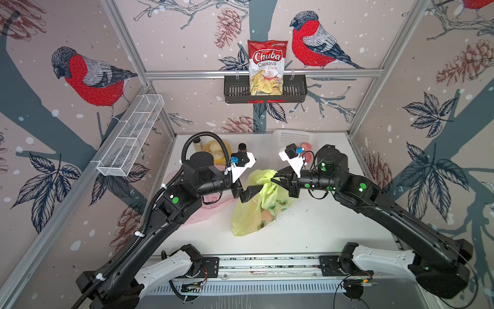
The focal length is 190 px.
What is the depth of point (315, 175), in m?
0.52
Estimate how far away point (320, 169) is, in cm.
48.6
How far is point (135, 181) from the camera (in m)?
0.90
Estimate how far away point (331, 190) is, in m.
0.51
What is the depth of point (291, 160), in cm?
52.2
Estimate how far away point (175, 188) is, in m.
0.48
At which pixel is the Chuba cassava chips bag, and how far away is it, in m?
(266, 75), 0.871 m
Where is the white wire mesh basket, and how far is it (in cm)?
(130, 134), 80.1 cm
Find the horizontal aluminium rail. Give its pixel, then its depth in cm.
(334, 72), 96.4 cm
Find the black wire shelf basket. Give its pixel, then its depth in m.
(237, 89), 0.958 m
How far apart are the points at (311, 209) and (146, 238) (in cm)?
72.3
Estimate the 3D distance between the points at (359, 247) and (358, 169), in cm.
52.4
